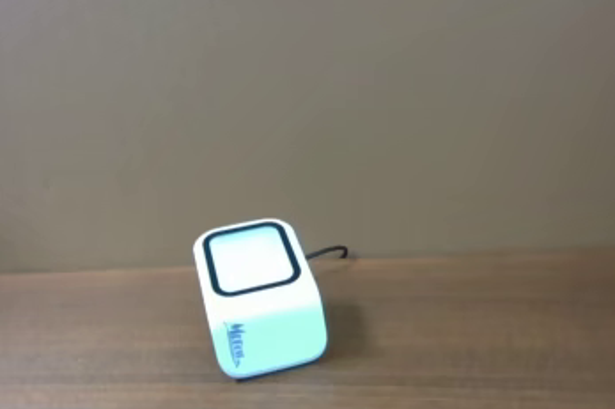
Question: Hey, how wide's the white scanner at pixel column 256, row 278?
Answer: Roughly 8.6 centimeters.

